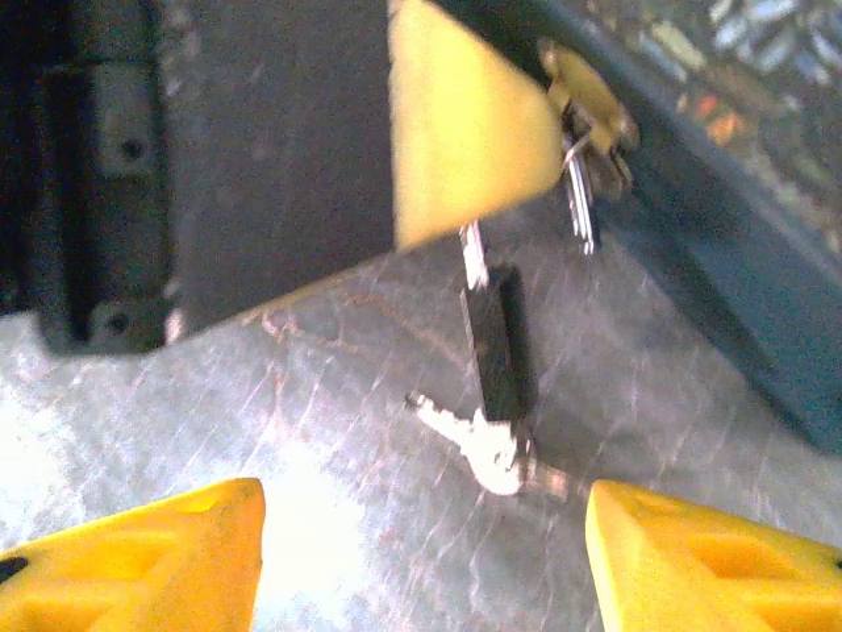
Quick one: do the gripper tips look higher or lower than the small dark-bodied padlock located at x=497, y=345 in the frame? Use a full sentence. The gripper tips are lower in the frame.
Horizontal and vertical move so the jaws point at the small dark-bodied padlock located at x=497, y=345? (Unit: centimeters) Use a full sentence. In its own frame, the gripper should go toward the small dark-bodied padlock located at x=497, y=345 by 1.4 cm right and 2.2 cm up.
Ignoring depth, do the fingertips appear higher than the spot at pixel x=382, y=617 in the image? Yes.
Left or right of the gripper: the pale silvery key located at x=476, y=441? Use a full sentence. To bring the tool in line with the pale silvery key located at x=476, y=441, nudge it right.
